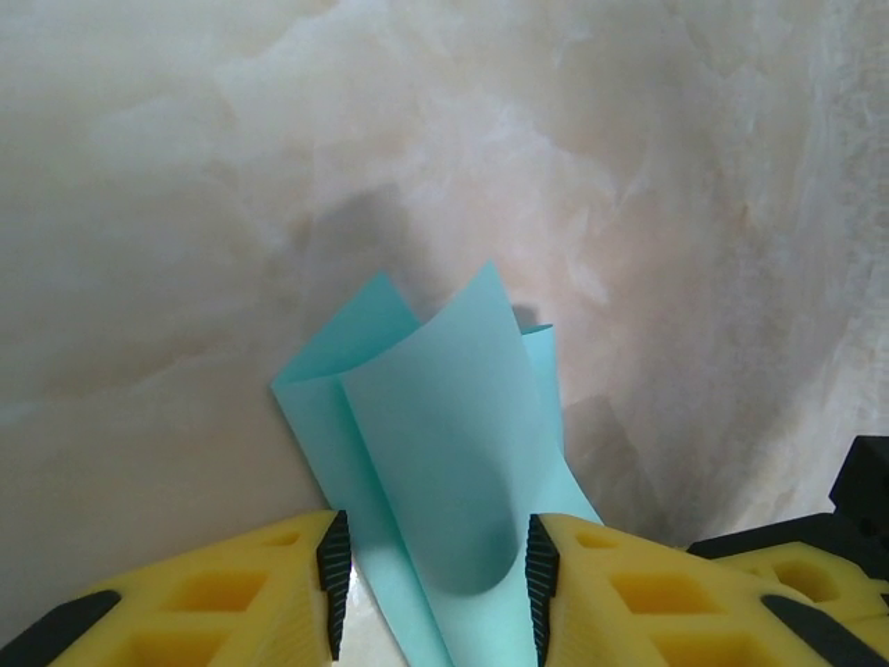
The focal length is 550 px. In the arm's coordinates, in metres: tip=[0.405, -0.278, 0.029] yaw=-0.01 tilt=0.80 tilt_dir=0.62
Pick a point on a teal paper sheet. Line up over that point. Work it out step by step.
Teal paper sheet: at (427, 427)
Spot straight below the gripper: (421, 529)
Gap right in the picture: about -0.001 m
Gap up in the picture: about 0.019 m
Picture right, in the arm's axes = (cos(yaw), sin(yaw)) = (cos(-0.01), sin(-0.01)) = (1.000, -0.010)
Picture up, in the arm's axes = (-sin(yaw), cos(yaw)) = (0.010, 1.000)
Move = gap right * picture right + gap up * picture up = -0.001 * (1.000, -0.010) + 0.019 * (0.010, 1.000) = (-0.001, 0.019) m
Goal = tip + move = (0.405, -0.278) + (-0.001, 0.019) = (0.404, -0.259) m
Distance to move = sqrt((-0.001)^2 + 0.019^2) = 0.019 m
Already lined up (within 0.02 m)? 0.019 < 0.02, so yes
